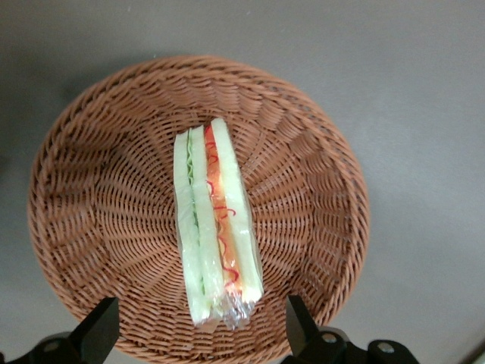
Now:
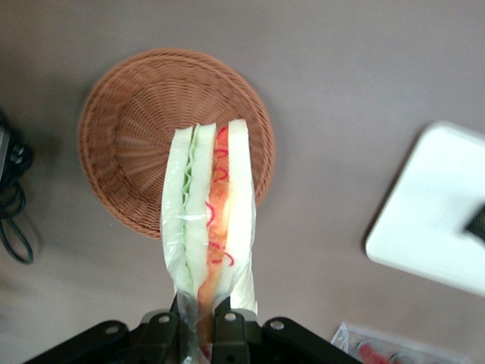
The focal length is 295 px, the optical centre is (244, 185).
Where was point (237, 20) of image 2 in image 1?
[346, 40]
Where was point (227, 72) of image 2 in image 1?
[324, 125]
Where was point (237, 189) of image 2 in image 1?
moved
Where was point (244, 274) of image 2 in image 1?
moved
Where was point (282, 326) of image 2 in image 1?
on the gripper
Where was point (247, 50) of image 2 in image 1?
[348, 90]
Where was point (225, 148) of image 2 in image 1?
moved
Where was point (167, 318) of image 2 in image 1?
on the gripper
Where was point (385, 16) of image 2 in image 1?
out of view
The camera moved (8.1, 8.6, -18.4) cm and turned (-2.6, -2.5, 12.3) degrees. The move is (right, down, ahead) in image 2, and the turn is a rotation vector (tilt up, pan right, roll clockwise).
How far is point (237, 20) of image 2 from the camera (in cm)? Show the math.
Same point in image 1: (346, 40)
Lens distortion: small
Without the rotation = (346, 40) rotated by (2.6, 2.5, -12.3) degrees = (327, 0)
Parallax in x = 327 - 237 = 90 px
Pixels from centre = 327 - 244 = 83 px
Depth = (focal length · move right - pixels from centre · move ahead) / parallax = (295 · 8.1 - 83 · (-18.4)) / 90 = (2389.5 - (-1527.2)) / 90 = 3916.7 / 90 = 43.5 cm
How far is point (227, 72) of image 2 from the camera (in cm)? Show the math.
Same point in image 1: (324, 125)
Lens distortion: small
Without the rotation = (324, 125) rotated by (2.6, 2.5, -12.3) degrees = (322, 93)
Parallax in x = 322 - 227 = 95 px
Pixels from centre = 322 - 244 = 78 px
Depth = (focal length · move right - pixels from centre · move ahead) / parallax = (295 · 8.1 - 78 · (-18.4)) / 95 = (2389.5 - (-1435.2)) / 95 = 3824.7 / 95 = 40.3 cm
